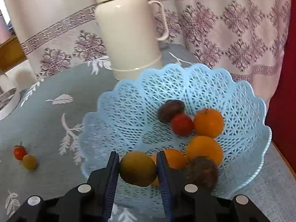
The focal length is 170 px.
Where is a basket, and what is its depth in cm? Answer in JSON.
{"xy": [128, 102], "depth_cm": 25.9}
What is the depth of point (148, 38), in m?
0.334
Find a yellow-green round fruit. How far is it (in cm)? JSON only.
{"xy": [138, 168], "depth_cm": 10.6}
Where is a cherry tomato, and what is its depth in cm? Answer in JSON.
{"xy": [19, 152], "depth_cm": 25.6}
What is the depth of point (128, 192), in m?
0.147
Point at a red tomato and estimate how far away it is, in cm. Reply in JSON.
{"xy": [182, 124], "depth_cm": 20.2}
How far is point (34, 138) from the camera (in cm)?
30.1
